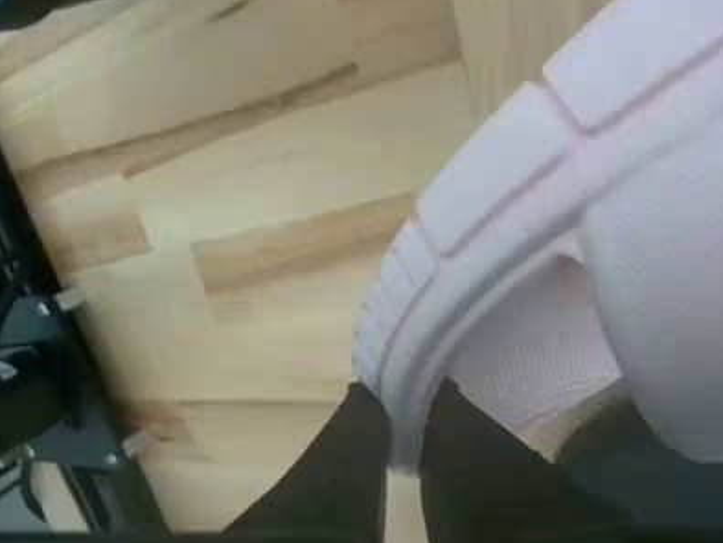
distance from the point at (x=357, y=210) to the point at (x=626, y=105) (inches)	7
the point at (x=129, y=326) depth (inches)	14
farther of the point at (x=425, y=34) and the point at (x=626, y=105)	point at (x=425, y=34)
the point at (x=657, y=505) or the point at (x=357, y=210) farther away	point at (x=357, y=210)
